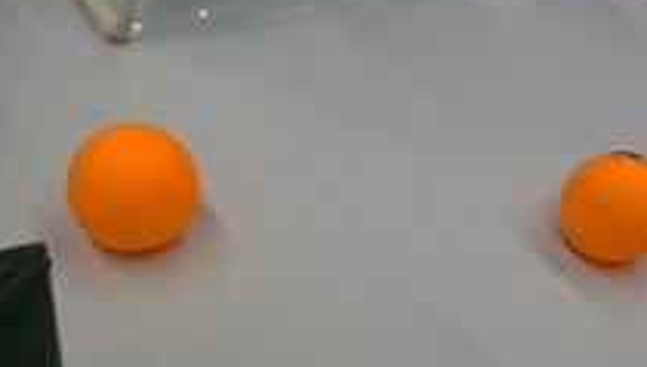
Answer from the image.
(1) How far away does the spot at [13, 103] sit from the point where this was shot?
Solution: It's about 10.2 inches away.
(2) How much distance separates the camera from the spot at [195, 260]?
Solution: Around 8.4 inches.
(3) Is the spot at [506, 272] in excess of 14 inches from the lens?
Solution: No.
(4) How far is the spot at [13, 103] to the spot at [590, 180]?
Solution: 8.5 inches or so.
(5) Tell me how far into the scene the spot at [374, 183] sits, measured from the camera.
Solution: That's 10.1 inches.
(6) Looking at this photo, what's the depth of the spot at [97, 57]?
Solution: Somewhere near 11.5 inches.
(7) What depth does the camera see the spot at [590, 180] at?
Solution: I'd estimate 9.2 inches.
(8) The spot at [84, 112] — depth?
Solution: Depth: 10.3 inches.
